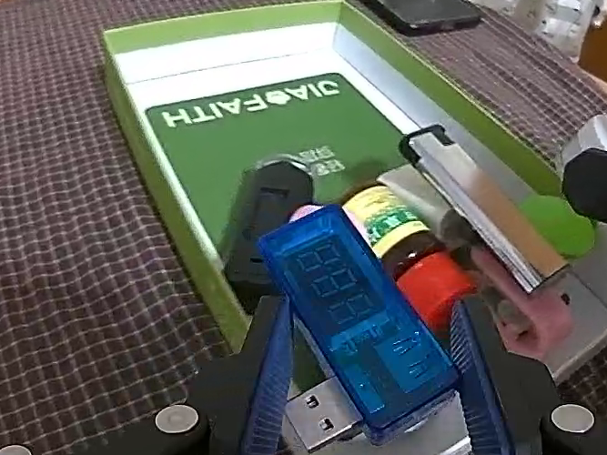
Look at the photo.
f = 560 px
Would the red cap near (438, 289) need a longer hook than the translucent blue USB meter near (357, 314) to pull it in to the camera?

Yes

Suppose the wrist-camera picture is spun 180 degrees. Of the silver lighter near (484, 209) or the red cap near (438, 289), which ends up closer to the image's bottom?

The silver lighter

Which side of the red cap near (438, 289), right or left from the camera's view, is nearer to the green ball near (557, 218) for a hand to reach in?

Right

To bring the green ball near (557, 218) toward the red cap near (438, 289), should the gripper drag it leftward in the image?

Yes

